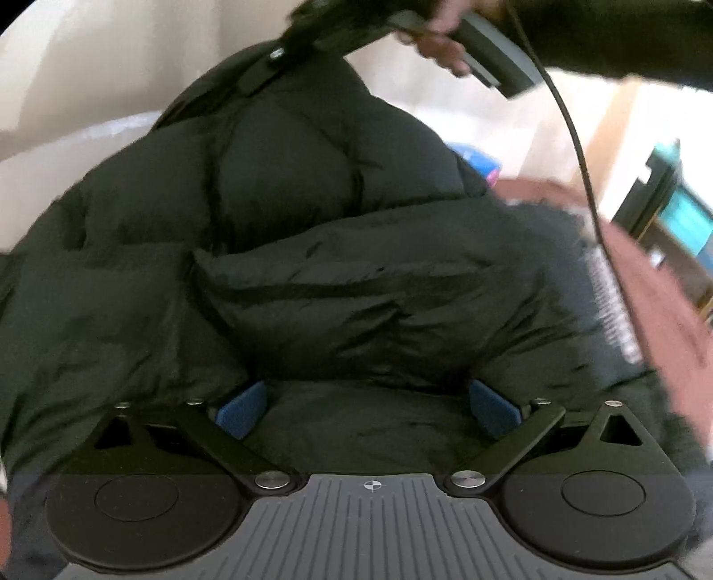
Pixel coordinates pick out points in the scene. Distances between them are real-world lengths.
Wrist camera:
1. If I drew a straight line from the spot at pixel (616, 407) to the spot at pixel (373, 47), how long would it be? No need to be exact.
About 0.44 m.
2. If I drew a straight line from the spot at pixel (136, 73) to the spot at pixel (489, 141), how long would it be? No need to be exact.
About 0.58 m.
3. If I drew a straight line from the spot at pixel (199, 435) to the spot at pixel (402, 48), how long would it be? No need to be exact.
About 0.47 m.
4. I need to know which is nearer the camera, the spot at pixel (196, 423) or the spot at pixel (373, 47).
Looks like the spot at pixel (196, 423).
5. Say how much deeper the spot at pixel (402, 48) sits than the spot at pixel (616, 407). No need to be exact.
0.26 m.
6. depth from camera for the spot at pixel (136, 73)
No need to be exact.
The spot at pixel (136, 73) sits about 0.21 m away.
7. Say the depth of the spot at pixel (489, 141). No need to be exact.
It's roughly 0.54 m from the lens.
